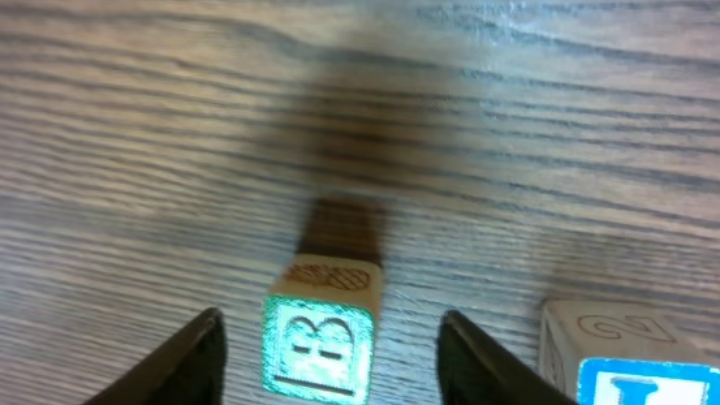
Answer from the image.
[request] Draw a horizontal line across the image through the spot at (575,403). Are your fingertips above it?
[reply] Yes
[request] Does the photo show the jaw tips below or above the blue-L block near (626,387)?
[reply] Above
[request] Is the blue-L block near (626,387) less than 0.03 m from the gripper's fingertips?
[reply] No
